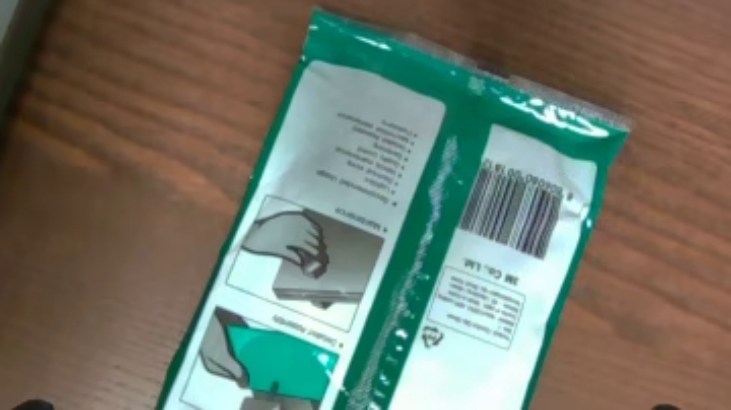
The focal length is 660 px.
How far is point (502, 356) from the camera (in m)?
0.26
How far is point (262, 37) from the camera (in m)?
0.28
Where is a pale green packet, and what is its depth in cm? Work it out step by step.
Location: (354, 372)
Opposite edges: (210, 288), (525, 406)
Size in the image = √((525 − 210)² + (406 − 288)²) = 336 px
Actual size ≈ 13.0 cm
Distance from the camera = focal length × actual size ÷ size in the image = 660 × 13.0 ÷ 336 = 25.5 cm
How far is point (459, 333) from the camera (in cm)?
25.5
